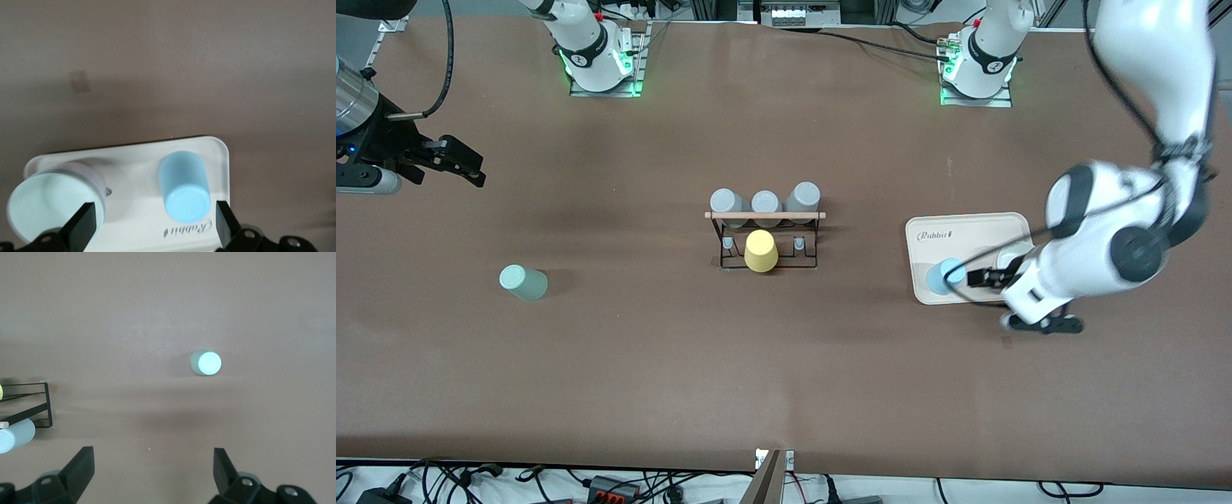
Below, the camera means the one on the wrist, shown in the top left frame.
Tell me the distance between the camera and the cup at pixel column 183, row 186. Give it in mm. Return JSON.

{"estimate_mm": 248}

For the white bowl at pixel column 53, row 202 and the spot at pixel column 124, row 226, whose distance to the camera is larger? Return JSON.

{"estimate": "spot at pixel column 124, row 226"}

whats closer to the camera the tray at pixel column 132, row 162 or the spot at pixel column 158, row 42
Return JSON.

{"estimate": "spot at pixel column 158, row 42"}

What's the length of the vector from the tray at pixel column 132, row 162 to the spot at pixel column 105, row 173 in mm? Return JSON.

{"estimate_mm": 47}

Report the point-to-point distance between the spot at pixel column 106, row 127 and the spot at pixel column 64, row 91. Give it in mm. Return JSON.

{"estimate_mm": 77}

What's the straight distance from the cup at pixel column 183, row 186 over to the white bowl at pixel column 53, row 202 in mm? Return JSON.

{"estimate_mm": 205}

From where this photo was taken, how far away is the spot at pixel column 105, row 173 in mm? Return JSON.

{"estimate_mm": 324}

